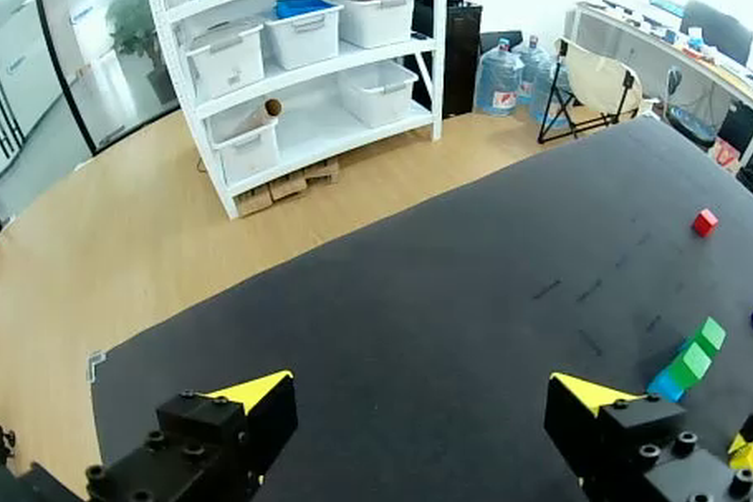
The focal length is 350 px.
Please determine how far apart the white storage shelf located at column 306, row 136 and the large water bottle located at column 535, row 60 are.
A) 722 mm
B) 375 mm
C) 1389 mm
C
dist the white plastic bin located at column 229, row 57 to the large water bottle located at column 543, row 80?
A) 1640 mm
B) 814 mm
A
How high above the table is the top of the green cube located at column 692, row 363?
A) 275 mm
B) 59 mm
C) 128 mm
B
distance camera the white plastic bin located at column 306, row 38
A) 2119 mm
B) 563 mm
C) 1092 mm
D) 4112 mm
C
